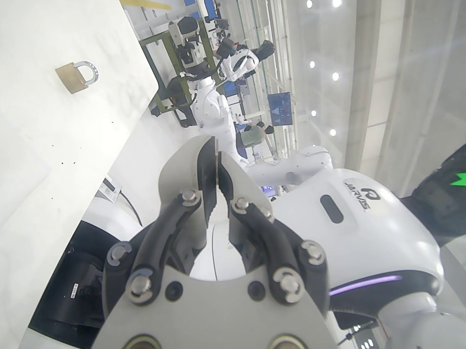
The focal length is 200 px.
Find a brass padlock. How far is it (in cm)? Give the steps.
Pixel: (70, 76)
Opposite edges: (73, 63), (84, 89)
Size in the image = sqrt((84 - 73)^2 + (89 - 63)^2) = 28 px
True size: about 4.3 cm
Distance = focal length * true size / size in the image = 200 * 4.3 / 28 = 30.7 cm
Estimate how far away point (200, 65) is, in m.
0.52
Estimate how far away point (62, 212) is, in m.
0.26
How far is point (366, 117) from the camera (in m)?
3.96
